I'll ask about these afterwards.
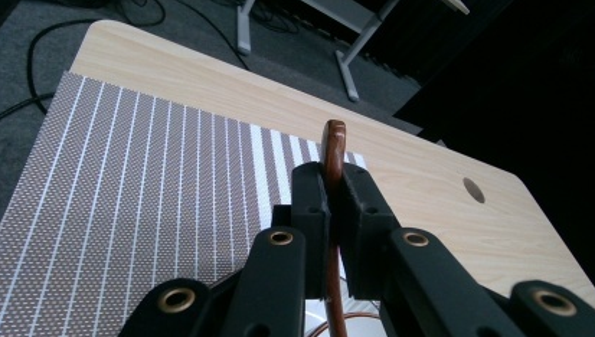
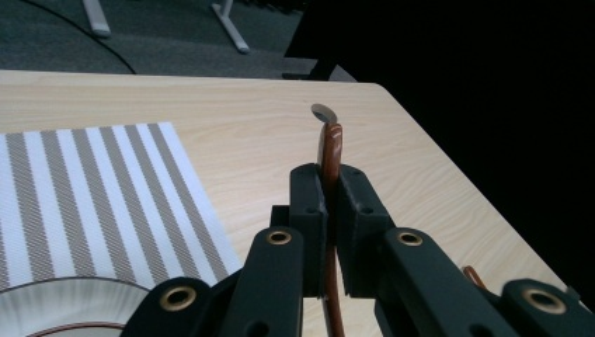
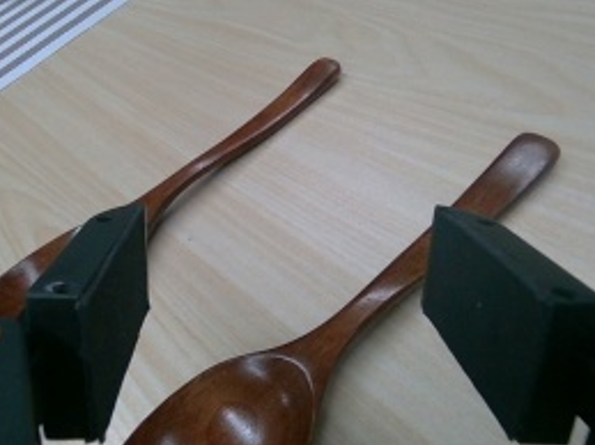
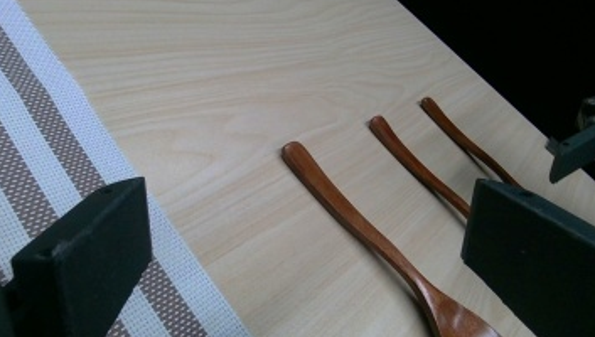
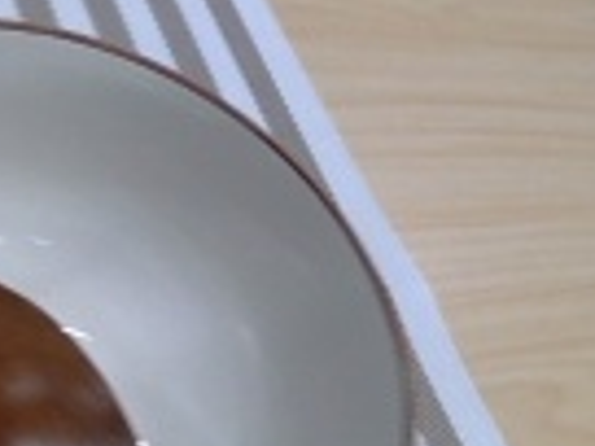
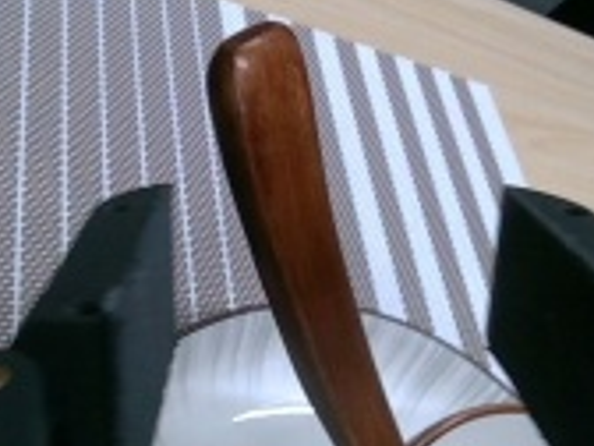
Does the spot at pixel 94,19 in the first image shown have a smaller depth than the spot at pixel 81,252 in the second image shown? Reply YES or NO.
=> NO
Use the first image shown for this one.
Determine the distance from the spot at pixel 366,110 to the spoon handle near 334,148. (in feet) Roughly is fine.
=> Around 7 ft
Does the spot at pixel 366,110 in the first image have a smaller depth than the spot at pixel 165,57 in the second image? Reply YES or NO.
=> NO
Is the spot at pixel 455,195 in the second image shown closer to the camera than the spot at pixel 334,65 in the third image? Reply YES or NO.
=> NO
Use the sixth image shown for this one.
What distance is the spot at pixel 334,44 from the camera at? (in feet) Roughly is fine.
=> Around 1 ft
